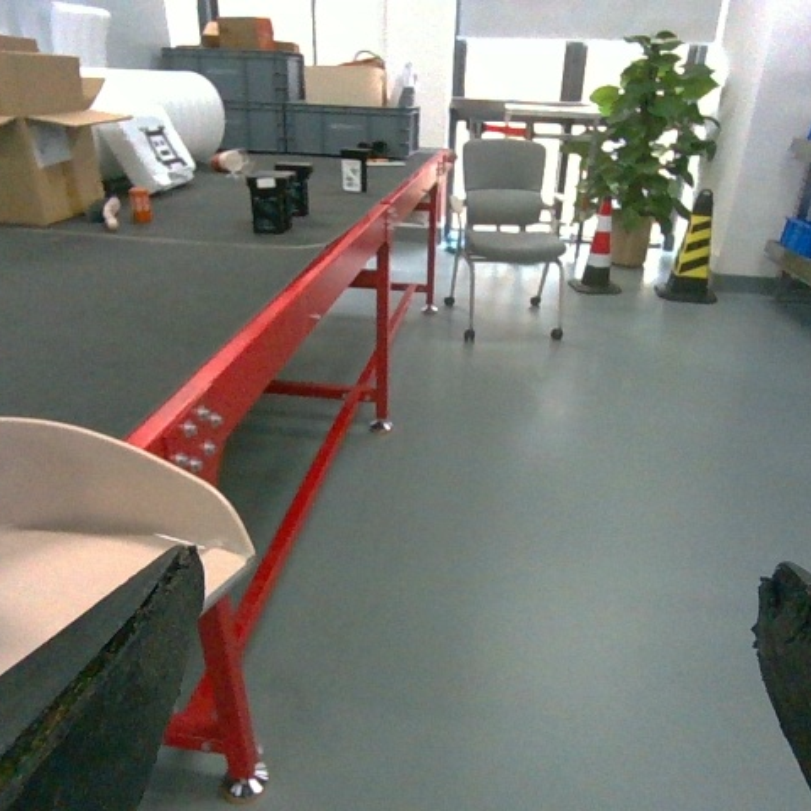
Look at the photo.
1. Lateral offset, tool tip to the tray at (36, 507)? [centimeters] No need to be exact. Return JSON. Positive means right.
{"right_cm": -20}
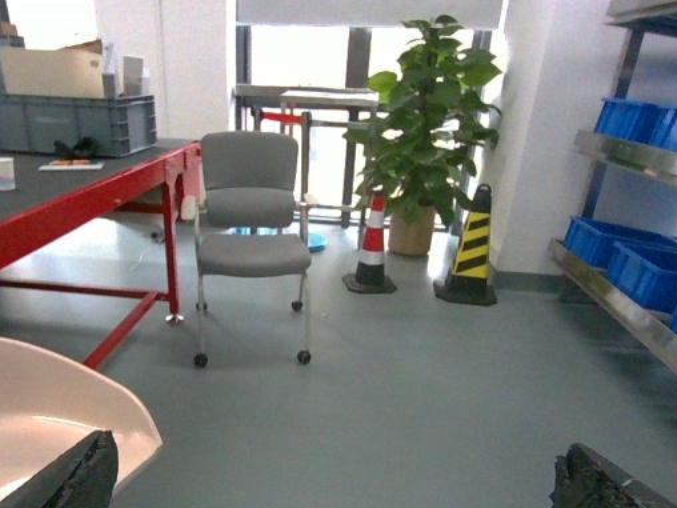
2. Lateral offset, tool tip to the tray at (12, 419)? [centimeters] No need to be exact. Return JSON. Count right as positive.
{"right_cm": -19}
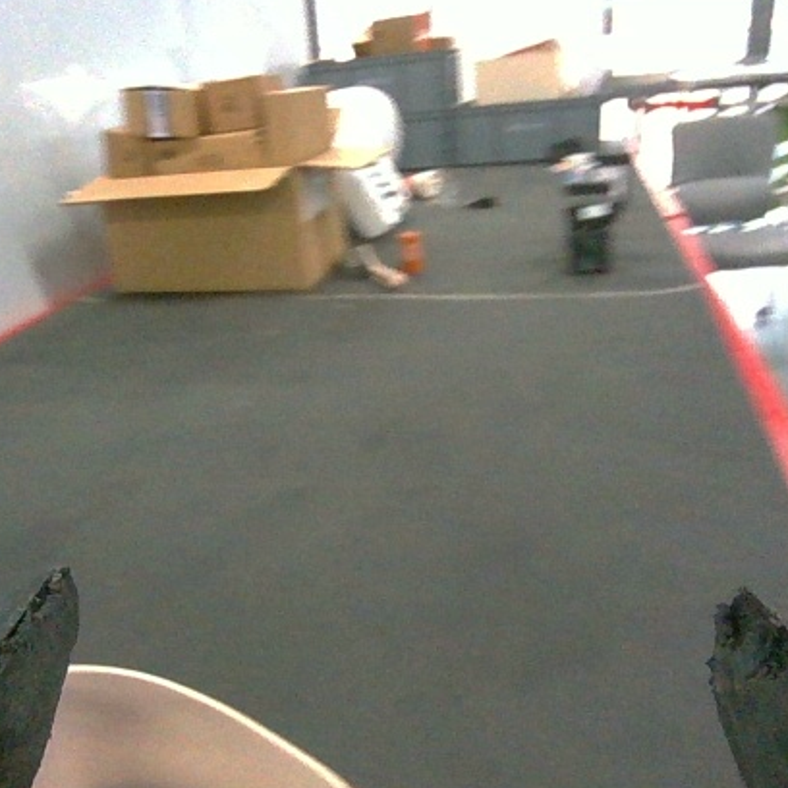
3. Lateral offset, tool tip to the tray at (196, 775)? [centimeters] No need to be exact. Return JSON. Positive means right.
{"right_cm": -6}
